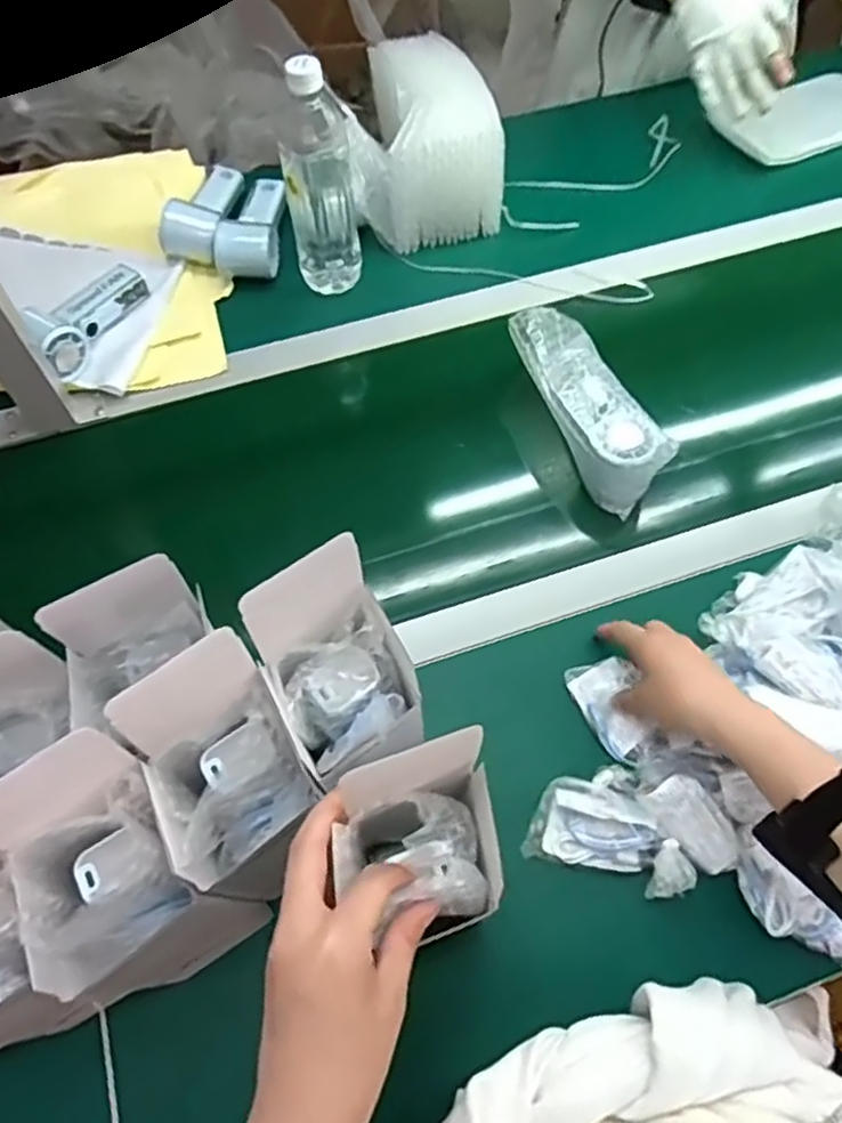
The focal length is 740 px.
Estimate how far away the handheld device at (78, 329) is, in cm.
74.0
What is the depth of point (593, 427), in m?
0.65
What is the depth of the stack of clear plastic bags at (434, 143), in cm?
82.0
